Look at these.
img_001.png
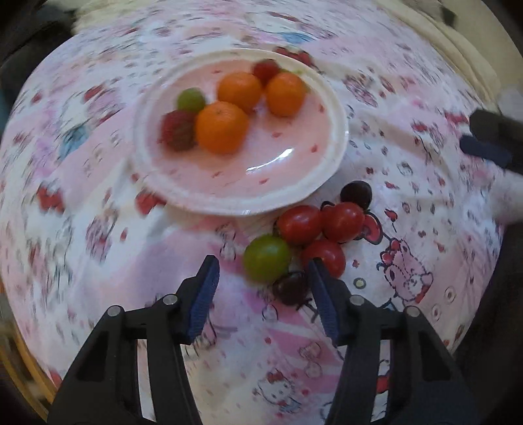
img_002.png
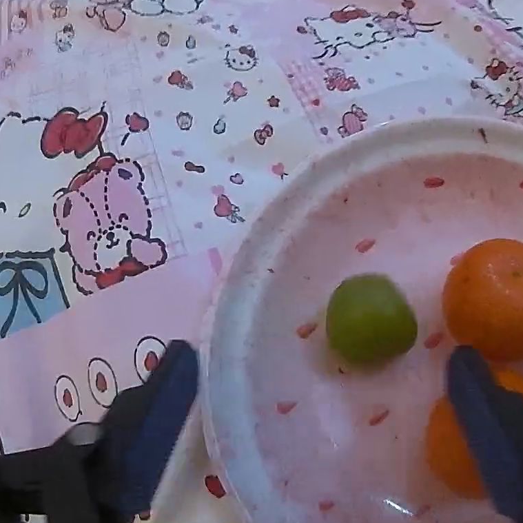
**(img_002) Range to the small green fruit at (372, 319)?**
0.137 meters

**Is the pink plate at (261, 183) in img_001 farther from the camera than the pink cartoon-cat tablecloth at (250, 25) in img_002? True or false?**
False

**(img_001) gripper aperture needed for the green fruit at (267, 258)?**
0.034 meters

